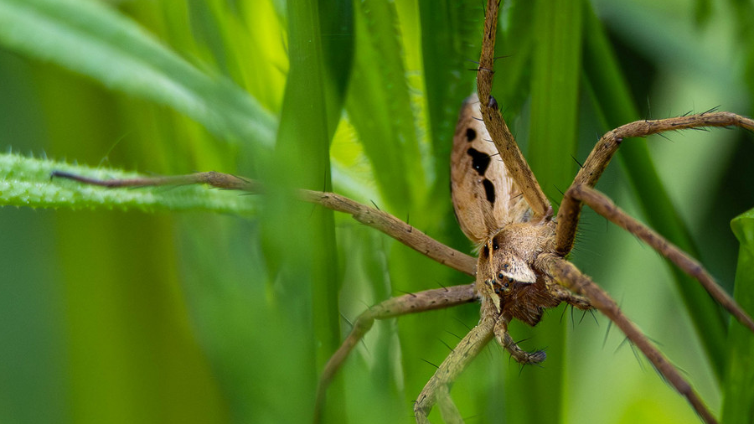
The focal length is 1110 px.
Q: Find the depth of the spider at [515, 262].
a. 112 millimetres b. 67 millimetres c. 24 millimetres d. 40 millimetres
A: b
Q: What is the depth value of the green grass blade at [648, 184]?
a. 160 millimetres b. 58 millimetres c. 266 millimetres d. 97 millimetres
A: b
